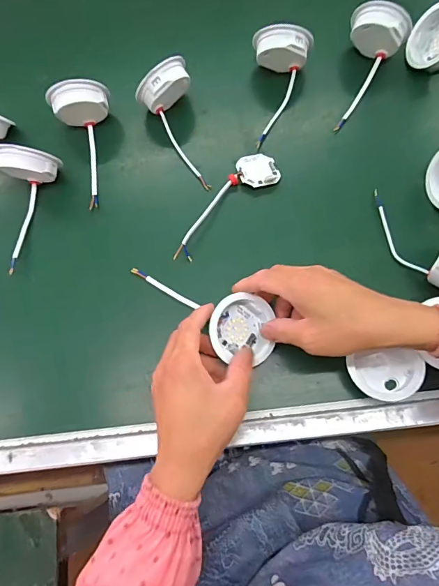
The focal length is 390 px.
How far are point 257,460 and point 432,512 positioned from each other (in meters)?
0.804

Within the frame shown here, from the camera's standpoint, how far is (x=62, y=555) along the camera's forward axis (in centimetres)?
40.0

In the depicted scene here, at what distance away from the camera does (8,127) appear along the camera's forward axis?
0.485m

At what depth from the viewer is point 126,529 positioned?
0.980 ft

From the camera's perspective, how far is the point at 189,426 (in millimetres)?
309

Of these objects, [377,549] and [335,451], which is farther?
[335,451]

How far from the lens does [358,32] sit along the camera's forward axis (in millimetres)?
473

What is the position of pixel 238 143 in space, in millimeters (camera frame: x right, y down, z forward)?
(24, -184, 485)

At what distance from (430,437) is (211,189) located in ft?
3.132

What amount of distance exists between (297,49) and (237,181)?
170 millimetres

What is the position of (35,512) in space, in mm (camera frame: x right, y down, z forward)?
(-190, 226, 404)

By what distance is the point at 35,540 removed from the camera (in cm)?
39.4

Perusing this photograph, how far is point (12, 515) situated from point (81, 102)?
456 mm

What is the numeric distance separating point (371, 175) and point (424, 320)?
23.9cm

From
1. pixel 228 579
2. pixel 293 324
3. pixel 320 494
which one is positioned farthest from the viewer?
pixel 320 494

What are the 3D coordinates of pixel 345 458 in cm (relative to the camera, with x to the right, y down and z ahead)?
(15.6, 20.5, 48.6)

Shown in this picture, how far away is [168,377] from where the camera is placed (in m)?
0.328

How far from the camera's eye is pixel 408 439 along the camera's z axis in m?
1.061

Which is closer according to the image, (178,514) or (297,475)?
(178,514)

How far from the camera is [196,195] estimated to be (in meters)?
0.475

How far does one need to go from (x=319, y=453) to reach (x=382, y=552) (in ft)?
0.754

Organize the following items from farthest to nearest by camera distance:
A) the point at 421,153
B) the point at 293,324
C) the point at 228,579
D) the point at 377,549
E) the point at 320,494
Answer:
the point at 421,153 → the point at 320,494 → the point at 228,579 → the point at 293,324 → the point at 377,549

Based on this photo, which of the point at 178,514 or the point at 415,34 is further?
the point at 415,34
